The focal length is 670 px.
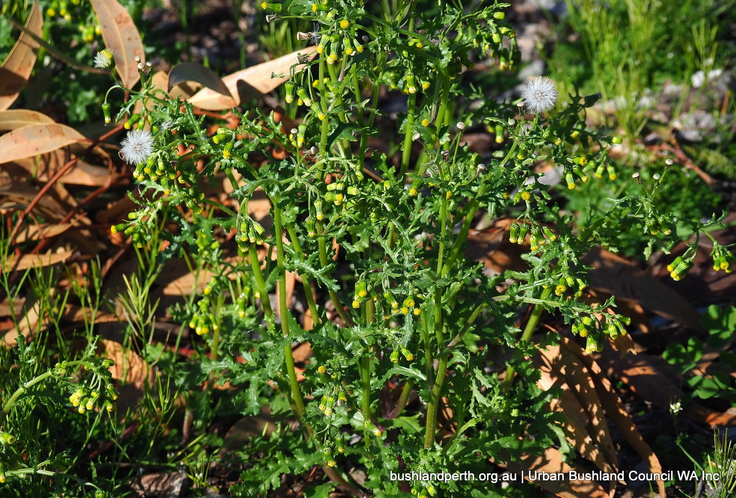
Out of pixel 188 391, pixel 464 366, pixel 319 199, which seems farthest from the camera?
pixel 188 391

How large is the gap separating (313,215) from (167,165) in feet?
1.57

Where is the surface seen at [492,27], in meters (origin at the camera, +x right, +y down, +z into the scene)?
(0.39, -0.69, 2.07)

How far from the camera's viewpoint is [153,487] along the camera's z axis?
2.83 meters

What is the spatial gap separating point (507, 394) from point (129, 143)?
157cm

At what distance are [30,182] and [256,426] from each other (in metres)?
2.02

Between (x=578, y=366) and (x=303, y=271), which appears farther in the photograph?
(x=578, y=366)

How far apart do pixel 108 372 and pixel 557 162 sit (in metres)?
1.58

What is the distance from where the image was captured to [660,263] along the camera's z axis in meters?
3.70

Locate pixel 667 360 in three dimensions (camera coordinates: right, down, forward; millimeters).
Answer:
(1406, 524, 3131)

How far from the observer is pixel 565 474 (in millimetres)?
2643

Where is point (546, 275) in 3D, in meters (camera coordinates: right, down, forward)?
(0.57, 0.08, 2.11)

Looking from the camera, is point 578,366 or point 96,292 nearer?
point 578,366

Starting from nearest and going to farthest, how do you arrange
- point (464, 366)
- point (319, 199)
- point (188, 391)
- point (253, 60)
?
point (319, 199)
point (464, 366)
point (188, 391)
point (253, 60)

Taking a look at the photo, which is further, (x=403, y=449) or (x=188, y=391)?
(x=188, y=391)

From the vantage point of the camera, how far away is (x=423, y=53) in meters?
2.03

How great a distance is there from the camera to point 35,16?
11.8 feet

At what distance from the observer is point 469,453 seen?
8.05 ft

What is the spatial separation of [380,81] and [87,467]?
6.83 ft

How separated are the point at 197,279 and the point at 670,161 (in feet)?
7.41

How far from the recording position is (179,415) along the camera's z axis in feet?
10.1

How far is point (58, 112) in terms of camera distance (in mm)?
4504

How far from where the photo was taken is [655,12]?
16.3 ft
